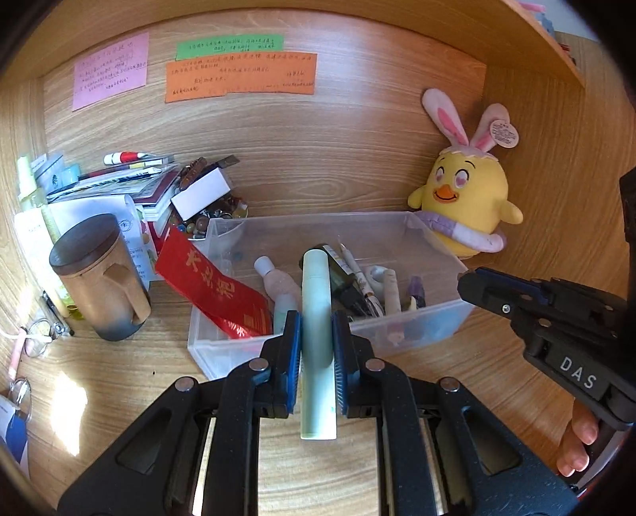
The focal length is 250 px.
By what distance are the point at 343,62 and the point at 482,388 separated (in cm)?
43.7

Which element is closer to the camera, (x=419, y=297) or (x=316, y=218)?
(x=419, y=297)

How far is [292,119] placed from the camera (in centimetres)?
30.2

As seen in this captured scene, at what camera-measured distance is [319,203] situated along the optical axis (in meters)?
0.39

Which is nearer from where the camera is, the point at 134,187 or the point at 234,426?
the point at 234,426

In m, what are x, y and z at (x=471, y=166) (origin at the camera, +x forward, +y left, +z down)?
(0.281, -0.219, -0.128)

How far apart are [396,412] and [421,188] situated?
418mm

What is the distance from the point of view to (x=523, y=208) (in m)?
0.28

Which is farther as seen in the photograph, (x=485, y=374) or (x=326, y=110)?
(x=326, y=110)

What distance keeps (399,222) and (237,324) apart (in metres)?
0.24

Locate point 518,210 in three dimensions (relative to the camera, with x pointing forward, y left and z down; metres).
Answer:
(0.237, -0.265, -0.060)

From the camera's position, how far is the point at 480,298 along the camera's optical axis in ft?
0.40

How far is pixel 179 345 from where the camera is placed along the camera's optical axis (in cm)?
20.6

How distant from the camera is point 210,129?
0.28 m

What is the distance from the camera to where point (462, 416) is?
5.0cm

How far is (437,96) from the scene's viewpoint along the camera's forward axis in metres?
0.29

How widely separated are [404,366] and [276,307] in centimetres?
13.9

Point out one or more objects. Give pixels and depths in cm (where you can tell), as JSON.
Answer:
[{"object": "red packet", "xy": [215, 296], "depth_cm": 17.6}, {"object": "clear plastic bin", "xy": [398, 334]}, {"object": "brown lidded mug", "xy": [101, 278]}, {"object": "pale green tube", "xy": [316, 318], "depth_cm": 11.8}]
